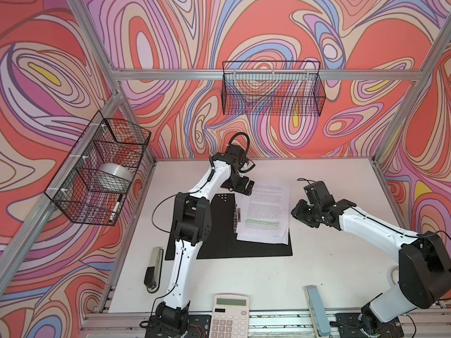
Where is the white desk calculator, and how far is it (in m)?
(230, 312), 0.755 m
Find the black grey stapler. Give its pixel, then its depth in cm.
(152, 277), 79.8 cm
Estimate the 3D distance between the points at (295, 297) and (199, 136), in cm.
83.3
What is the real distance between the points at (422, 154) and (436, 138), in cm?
8.4
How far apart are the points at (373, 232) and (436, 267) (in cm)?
12.8
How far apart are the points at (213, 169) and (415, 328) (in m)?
0.748
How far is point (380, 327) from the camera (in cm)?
64.4
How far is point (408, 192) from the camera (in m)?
1.034
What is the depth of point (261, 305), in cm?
79.1
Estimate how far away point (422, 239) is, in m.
0.483
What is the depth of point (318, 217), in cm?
73.2
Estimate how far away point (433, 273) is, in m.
0.470
